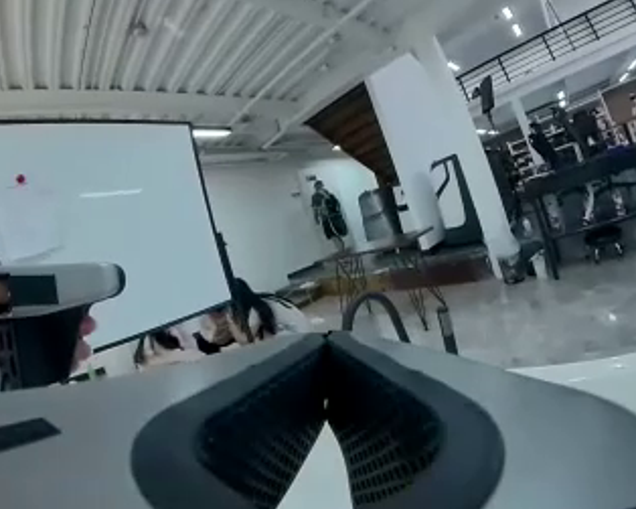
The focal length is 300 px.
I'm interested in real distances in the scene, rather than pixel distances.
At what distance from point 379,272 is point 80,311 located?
388.7 cm

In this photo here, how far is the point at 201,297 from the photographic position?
1.374m

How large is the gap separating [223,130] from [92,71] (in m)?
1.750

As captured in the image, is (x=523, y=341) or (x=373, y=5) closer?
(x=523, y=341)

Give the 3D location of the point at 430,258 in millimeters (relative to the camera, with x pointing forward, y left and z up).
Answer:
(3515, -1308, -78)

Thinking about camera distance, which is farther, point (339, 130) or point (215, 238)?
point (339, 130)

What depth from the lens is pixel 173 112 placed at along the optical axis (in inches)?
127.15

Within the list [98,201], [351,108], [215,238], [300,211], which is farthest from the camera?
[300,211]

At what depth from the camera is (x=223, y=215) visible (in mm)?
4786

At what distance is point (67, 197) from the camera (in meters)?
0.994

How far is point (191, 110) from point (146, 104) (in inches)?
22.59

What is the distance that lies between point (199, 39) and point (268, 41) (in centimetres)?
69.5

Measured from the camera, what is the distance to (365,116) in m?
4.423

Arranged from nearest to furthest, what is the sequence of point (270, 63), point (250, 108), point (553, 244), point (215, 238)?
1. point (215, 238)
2. point (553, 244)
3. point (270, 63)
4. point (250, 108)

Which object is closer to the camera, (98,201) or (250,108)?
(98,201)

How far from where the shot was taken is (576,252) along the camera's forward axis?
7.900ft

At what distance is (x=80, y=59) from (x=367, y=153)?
4.301m

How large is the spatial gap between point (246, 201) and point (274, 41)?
110.02 inches

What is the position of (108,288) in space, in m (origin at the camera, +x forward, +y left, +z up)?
(0.192, 0.142, -0.029)

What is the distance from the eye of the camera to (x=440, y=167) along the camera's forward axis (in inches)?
134.87

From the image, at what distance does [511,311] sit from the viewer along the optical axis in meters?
2.175

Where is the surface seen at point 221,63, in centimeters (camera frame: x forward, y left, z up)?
(269.1, 102.9, 191.9)

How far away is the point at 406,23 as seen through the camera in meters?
2.641
